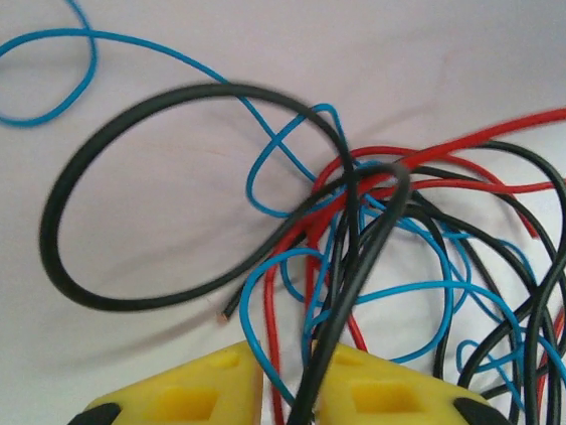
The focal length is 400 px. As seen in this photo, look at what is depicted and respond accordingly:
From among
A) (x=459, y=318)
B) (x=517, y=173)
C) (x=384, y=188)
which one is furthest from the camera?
(x=517, y=173)

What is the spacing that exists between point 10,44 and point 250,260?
91mm

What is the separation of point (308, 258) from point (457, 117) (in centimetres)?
10.3

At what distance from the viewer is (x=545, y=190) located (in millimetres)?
199

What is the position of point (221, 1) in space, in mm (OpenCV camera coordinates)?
(-21, -74, 137)

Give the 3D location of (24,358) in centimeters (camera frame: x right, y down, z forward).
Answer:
(-6.7, 3.8, 10.1)

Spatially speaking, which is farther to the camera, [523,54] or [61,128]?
[523,54]

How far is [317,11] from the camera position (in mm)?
154

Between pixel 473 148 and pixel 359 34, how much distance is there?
73mm

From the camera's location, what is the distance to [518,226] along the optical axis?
0.187 metres

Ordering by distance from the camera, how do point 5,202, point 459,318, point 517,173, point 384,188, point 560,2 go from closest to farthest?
point 5,202
point 384,188
point 459,318
point 517,173
point 560,2

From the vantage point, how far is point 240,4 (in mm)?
140

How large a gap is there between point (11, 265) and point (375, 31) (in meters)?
0.155

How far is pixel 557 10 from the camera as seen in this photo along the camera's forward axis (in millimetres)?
225

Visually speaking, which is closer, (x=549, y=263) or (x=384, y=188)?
(x=384, y=188)

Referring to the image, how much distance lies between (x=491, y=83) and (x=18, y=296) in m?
0.211

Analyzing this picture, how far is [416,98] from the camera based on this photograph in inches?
6.71

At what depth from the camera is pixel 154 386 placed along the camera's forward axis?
6.9 cm

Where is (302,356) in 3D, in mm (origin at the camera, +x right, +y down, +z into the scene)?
(6, 48, 133)

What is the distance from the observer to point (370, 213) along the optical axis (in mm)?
138

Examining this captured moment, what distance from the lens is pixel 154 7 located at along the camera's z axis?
12.7 cm

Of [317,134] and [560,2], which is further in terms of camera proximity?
[560,2]

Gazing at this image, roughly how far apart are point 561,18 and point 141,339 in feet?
0.894
